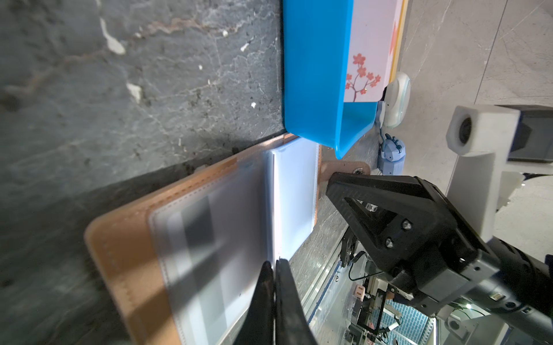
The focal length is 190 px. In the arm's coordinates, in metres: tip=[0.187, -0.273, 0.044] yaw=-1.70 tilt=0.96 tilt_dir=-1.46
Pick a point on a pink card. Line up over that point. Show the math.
Pink card: at (375, 19)
Going straight down, the gripper lands at: (240, 253)
Offset right in the picture ~ 0.057 m
Offset up in the picture ~ 0.114 m
Picture right, in the arm's axes = (cos(yaw), sin(yaw)) = (cos(-1.70), sin(-1.70)) = (-0.129, -0.992)
Picture up, in the arm's axes = (-sin(yaw), cos(yaw)) = (0.992, -0.129)
Move = offset right * picture right + offset up * picture up = 0.057 * (-0.129, -0.992) + 0.114 * (0.992, -0.129) = (0.106, -0.071) m
New position = tip + move = (0.187, -0.273) + (0.106, -0.071) = (0.293, -0.344) m
Length of the move = sqrt(0.106**2 + (-0.071)**2) = 0.128 m
Lined up before the move (within 0.02 m)? 0.128 >= 0.02, so no
